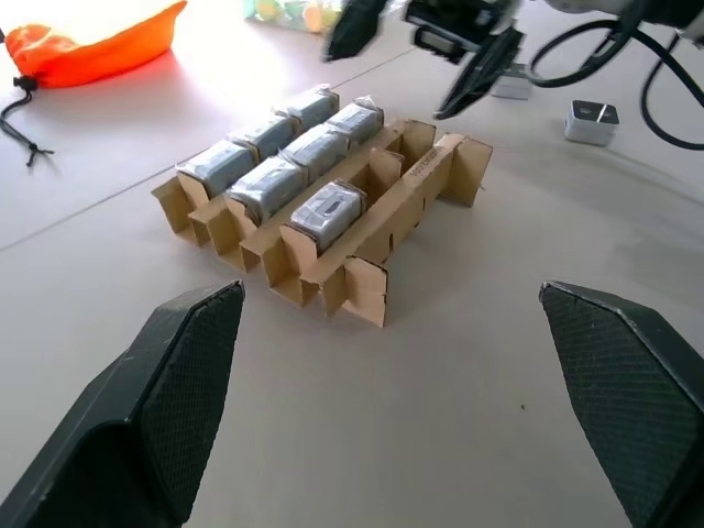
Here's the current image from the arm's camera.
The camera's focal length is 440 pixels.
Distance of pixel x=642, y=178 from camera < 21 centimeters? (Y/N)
N.
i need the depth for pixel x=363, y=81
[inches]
Roughly 18.5 inches.
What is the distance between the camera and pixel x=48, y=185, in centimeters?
Estimated at 33.4 centimeters.
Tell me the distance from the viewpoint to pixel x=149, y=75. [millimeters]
Pixel x=149, y=75 sits about 484 millimeters away.
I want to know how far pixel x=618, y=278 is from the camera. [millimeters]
It's roughly 275 millimeters from the lens.
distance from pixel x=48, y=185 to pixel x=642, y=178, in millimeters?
Approximately 479 millimeters.
